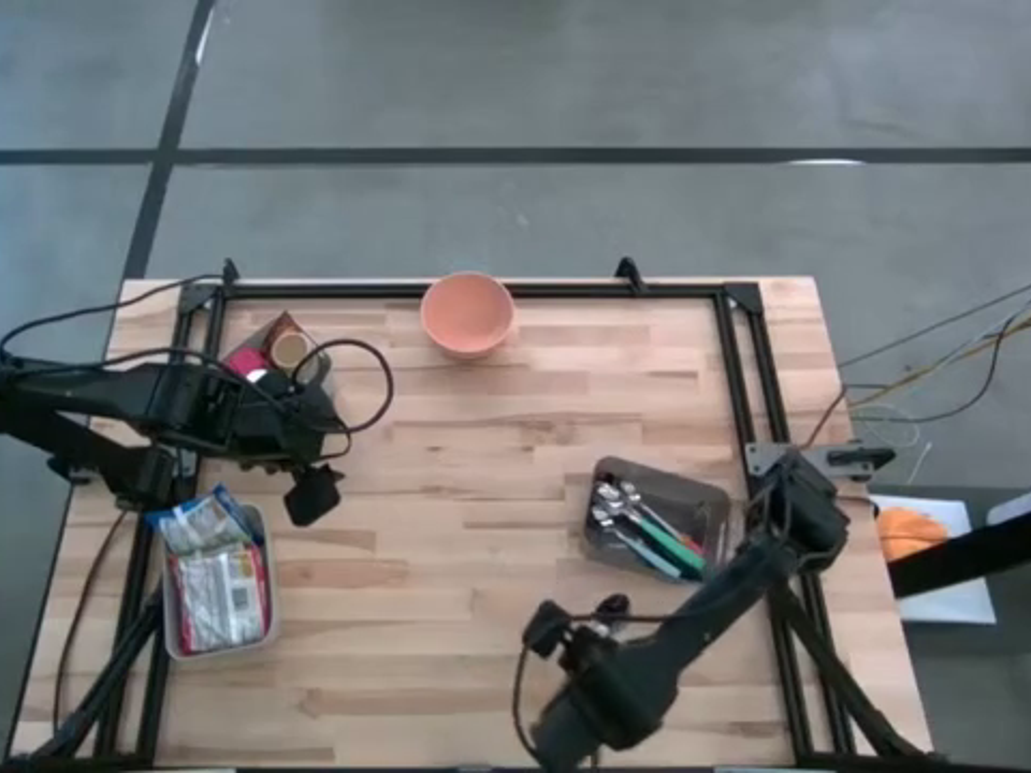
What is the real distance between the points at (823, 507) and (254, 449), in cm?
55.6
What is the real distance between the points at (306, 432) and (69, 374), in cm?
22.8
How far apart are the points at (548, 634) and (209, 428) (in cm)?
44.8
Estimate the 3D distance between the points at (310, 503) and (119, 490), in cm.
31.2
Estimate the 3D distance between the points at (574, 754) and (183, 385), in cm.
52.1
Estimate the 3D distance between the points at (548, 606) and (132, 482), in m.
0.551
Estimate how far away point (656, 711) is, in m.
0.626
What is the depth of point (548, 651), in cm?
79.5
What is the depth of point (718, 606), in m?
0.624
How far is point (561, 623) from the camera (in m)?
0.801
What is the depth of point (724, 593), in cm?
62.5
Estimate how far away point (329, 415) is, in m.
0.748
